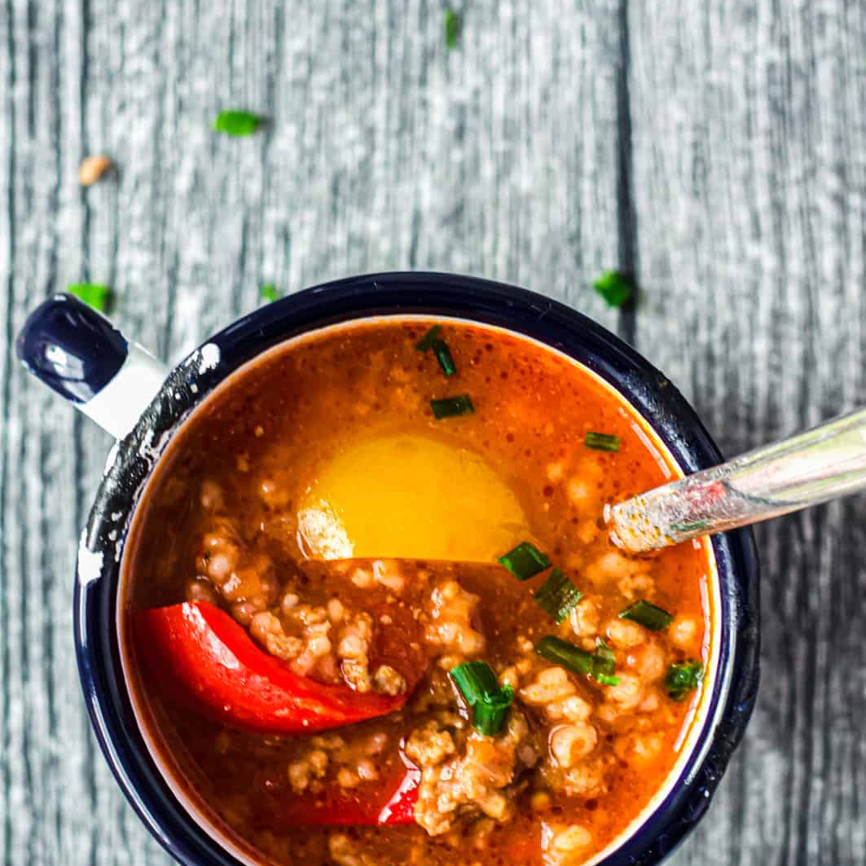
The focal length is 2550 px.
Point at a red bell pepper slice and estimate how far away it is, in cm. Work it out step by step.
Pixel: (243, 675)
Edge pixels: (136, 628), (384, 714)
Apparent size = sqrt((384 - 136)**2 + (714 - 628)**2) = 262 px
True size ~ 3.4 cm
Distance from the camera = focal length * true size / apparent size = 2550 * 3.4 / 262 = 33.1 cm
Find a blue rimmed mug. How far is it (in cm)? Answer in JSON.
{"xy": [125, 481], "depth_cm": 32.9}
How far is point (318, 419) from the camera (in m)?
0.340
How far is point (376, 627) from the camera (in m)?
0.334
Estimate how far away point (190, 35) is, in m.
0.381
